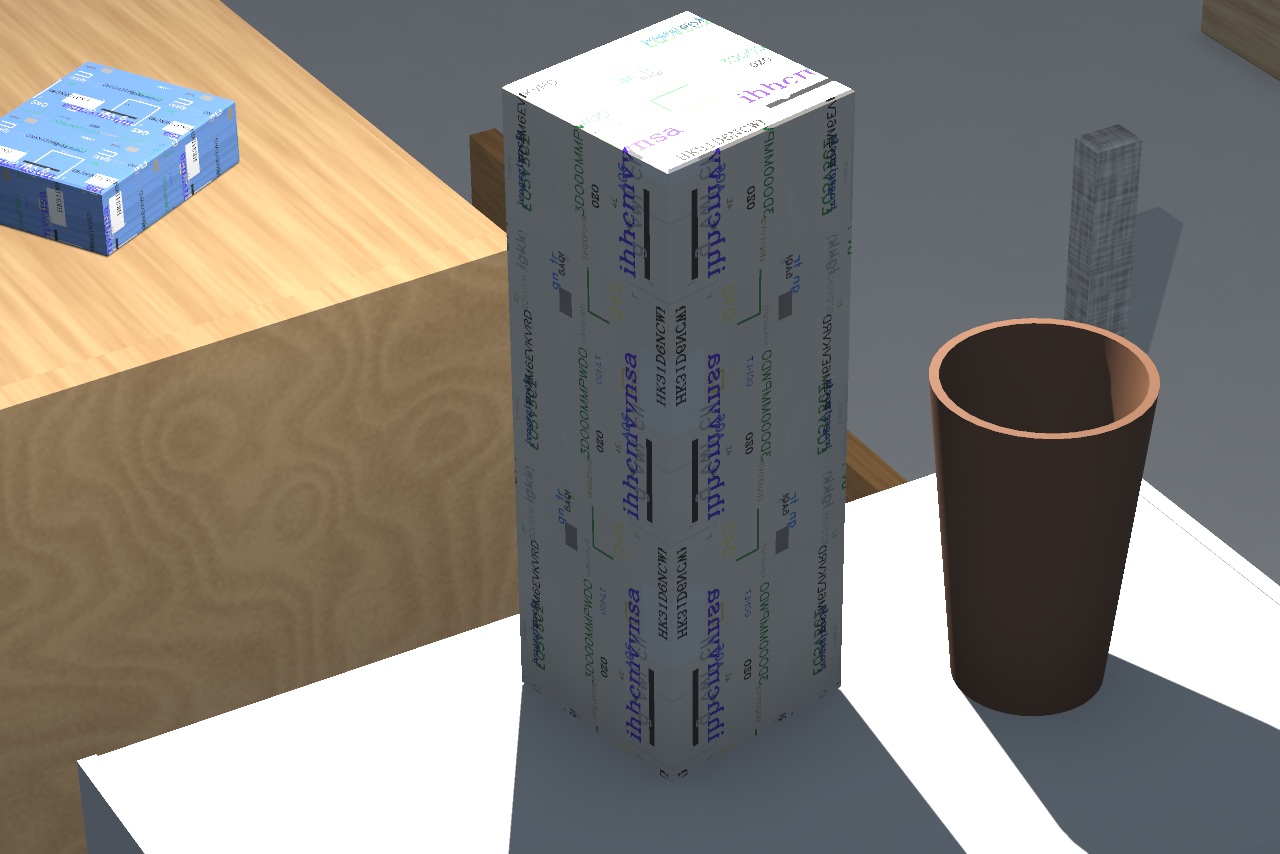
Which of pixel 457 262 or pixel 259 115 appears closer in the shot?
pixel 457 262

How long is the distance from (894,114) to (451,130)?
0.521 metres

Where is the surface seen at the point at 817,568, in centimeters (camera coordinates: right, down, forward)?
(5.3, 4.2, 109.3)

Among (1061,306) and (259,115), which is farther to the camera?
(1061,306)

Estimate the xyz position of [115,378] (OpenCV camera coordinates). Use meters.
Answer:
(-0.198, -0.018, 1.377)

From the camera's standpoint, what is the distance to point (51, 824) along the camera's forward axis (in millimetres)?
1460

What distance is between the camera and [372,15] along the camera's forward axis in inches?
177.95

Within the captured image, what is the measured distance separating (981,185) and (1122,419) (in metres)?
3.101

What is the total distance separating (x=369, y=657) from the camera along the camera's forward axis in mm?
1513

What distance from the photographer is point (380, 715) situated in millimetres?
1118

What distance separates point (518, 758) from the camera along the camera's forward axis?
43.26 inches

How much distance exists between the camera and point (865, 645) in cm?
114.6

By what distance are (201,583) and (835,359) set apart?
0.458 metres

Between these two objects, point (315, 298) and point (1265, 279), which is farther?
point (1265, 279)

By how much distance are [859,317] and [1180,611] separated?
8.981ft

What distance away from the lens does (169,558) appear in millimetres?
1431

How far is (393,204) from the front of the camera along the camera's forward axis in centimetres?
148.6
